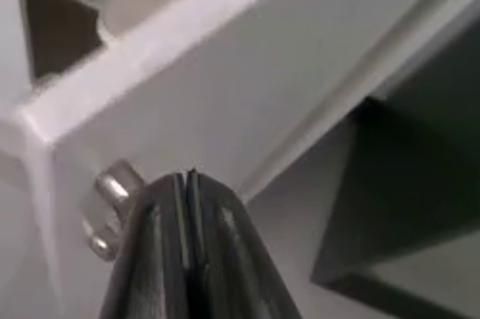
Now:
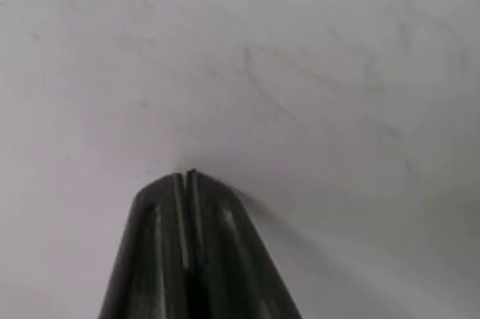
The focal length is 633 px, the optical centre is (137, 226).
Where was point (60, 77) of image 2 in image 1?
out of view
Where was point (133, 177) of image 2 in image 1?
out of view
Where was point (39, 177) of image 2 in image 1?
out of view
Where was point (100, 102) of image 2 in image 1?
out of view
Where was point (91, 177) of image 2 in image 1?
out of view
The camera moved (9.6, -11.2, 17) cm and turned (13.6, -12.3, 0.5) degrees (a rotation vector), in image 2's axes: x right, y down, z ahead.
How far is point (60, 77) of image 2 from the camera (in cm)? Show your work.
In image 1: out of view, so can't triangulate
Depth by eye ≈ 16.3 cm
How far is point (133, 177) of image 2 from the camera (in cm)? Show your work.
In image 1: out of view, so can't triangulate
Depth by eye ≈ 18.8 cm
